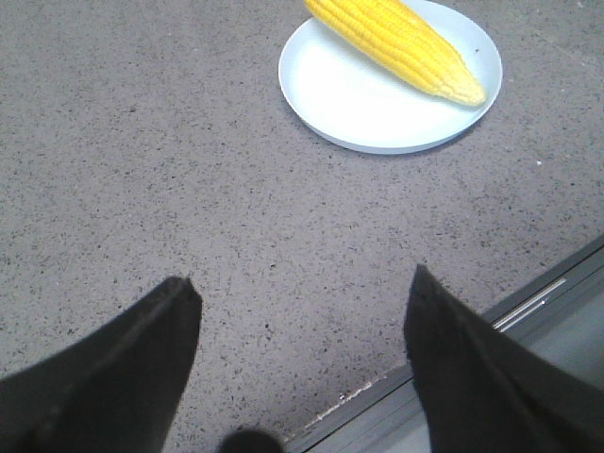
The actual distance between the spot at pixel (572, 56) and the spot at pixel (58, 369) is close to 46 cm.
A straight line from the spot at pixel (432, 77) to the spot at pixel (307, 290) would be 19 cm long.
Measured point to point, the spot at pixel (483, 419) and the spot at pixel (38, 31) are 55 cm apart.
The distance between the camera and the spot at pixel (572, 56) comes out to 40 cm.
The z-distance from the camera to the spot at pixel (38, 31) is 48 cm.
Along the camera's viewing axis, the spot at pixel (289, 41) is 41 cm out.
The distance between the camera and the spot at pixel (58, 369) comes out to 7 cm.
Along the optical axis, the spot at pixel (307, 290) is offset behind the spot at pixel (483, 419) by 23 cm.
